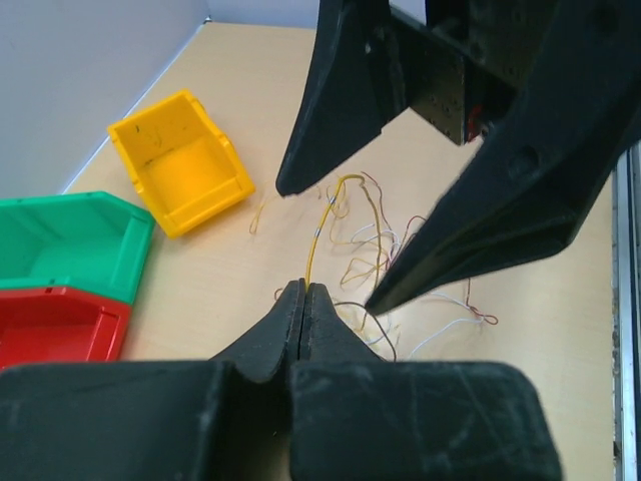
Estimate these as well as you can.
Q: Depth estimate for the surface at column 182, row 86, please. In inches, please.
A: 26.4 inches.
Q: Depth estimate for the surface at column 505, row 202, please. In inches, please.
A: 4.4 inches.
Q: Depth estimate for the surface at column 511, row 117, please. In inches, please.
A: 4.1 inches.
